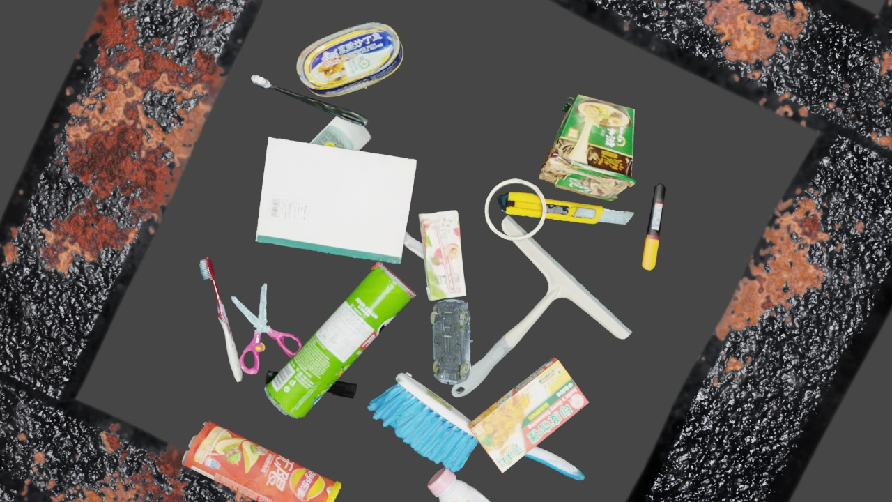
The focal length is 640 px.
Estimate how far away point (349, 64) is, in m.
0.863
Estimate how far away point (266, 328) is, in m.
0.921
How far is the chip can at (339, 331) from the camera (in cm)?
88.6
